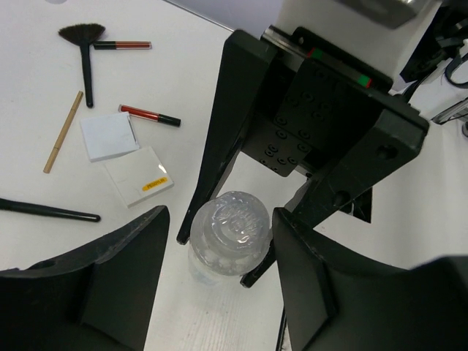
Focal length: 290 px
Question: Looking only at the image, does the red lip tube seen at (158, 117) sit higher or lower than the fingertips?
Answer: higher

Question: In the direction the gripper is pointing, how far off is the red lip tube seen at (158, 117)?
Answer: about 12.0 inches

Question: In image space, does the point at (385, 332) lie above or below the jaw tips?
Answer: below

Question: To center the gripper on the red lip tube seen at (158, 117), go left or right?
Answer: left

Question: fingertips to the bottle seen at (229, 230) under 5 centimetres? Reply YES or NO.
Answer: YES

